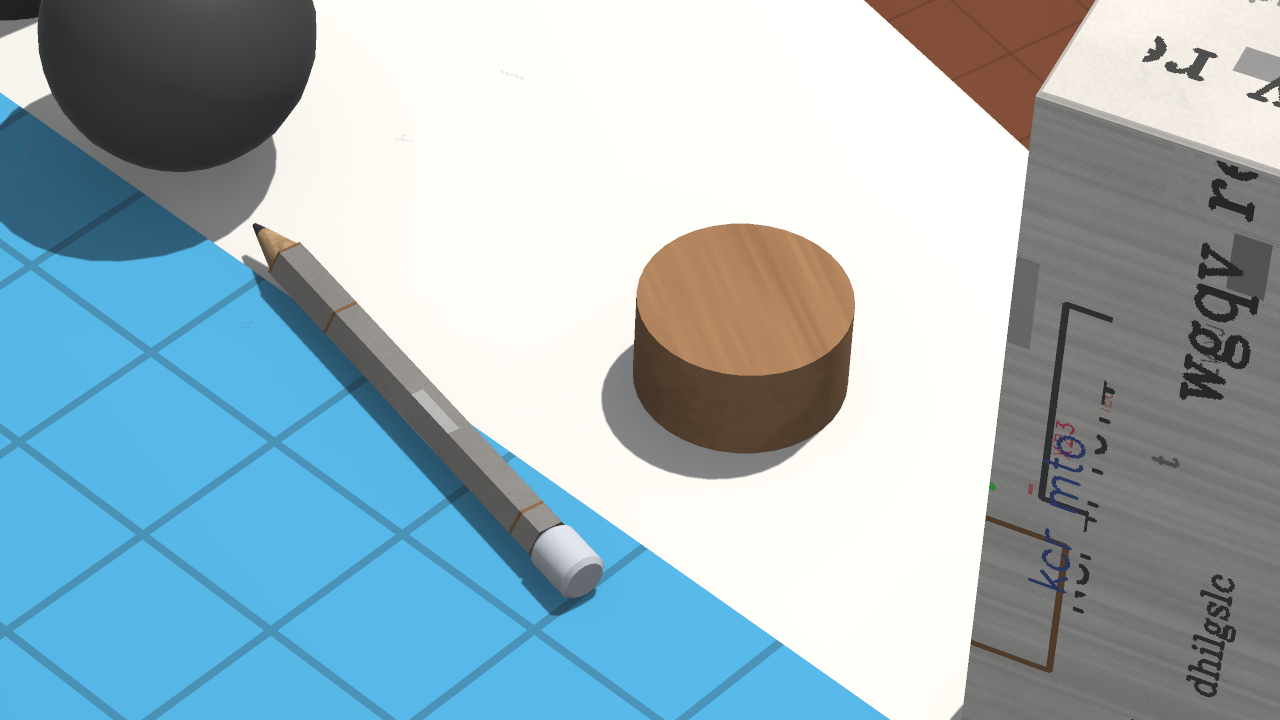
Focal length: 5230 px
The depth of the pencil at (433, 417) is 102cm.
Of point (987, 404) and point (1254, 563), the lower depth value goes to point (1254, 563).
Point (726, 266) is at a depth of 104cm.
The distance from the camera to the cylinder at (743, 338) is 102cm.
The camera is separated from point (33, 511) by 101cm.
